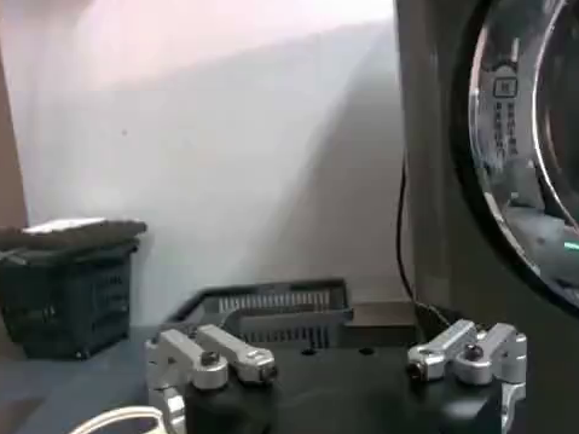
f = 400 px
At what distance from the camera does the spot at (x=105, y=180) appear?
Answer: Maybe 1.60 m.
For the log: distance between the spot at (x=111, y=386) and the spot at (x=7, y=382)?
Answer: ~0.39 m
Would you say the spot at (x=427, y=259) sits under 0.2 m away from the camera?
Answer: No
